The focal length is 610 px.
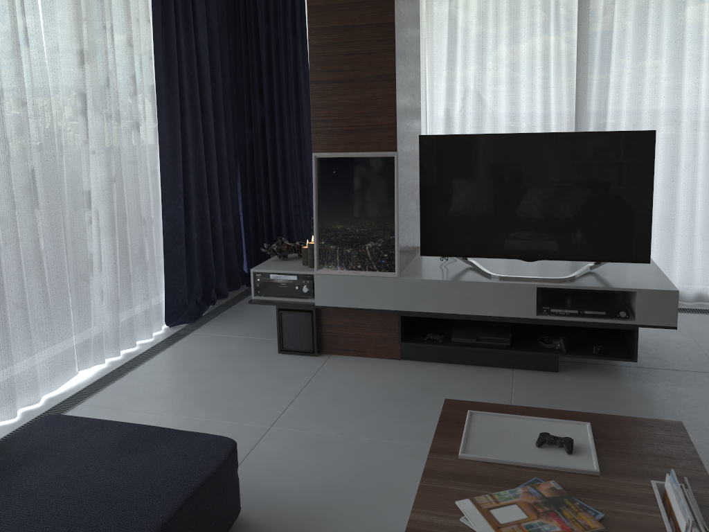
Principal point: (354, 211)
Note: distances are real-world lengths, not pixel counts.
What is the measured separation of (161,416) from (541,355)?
199cm

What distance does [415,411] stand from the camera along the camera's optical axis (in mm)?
2921

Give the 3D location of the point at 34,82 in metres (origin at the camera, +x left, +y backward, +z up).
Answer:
(1.61, -3.08, 0.65)

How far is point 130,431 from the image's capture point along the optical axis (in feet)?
7.16

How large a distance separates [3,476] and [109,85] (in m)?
2.28

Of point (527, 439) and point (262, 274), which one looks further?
point (262, 274)

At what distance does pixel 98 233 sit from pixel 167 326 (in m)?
1.02

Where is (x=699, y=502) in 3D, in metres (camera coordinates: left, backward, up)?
(-0.92, -1.64, -0.78)

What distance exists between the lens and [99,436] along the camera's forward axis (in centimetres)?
215

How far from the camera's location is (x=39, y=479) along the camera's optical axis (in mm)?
1857

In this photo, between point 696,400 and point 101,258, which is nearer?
point 696,400

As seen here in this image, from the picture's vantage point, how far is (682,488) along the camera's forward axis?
5.31 feet

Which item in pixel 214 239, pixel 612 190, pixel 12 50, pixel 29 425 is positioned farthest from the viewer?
pixel 214 239

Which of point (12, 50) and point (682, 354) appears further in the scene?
point (682, 354)

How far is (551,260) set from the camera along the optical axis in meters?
3.73

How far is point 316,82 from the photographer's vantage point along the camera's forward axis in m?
3.44

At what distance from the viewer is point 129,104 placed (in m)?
3.76

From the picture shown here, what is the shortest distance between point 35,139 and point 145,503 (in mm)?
2041

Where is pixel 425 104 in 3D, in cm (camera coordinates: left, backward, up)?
(-55, -478, 83)

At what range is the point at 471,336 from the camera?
3381mm

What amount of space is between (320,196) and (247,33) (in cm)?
217

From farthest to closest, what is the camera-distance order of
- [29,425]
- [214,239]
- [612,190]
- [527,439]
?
[214,239] → [612,190] → [29,425] → [527,439]

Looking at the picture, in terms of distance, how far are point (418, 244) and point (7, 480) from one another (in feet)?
8.93
